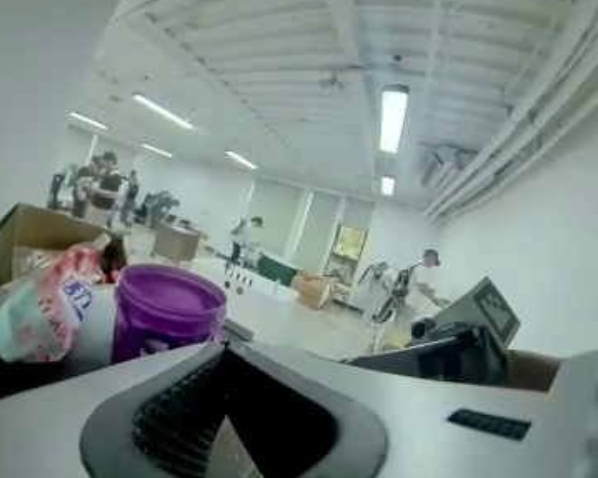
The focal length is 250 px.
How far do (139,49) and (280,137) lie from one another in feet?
8.06

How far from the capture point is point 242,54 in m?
2.01

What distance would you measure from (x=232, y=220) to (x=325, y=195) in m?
1.78

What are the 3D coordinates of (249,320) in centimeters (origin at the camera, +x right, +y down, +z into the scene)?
(-55.5, 97.2, 288.8)

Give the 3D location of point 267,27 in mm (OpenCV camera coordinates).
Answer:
(-146, -1659, 1612)

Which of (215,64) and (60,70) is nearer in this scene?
(60,70)

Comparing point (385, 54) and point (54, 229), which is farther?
point (385, 54)

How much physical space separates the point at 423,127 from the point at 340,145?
1312mm

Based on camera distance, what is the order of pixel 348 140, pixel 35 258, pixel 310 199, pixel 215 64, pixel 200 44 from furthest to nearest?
pixel 310 199
pixel 348 140
pixel 215 64
pixel 200 44
pixel 35 258

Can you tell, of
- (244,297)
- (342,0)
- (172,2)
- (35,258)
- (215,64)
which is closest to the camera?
(35,258)

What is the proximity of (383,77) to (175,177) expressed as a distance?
148.44 inches

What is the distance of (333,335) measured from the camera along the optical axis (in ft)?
12.46

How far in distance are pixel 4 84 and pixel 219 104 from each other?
286.6cm

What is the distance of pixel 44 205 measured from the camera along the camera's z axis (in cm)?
88.8

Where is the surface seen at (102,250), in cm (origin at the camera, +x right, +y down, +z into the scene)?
(-36.0, 2.9, 37.5)

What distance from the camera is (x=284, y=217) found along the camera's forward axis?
4.67 m

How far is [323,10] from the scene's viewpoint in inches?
54.24

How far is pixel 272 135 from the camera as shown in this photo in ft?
12.59

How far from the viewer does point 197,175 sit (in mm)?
4195

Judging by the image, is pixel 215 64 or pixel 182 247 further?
pixel 182 247

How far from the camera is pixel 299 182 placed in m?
4.62

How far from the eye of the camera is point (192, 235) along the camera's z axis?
4.10 m

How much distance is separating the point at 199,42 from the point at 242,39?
476 mm
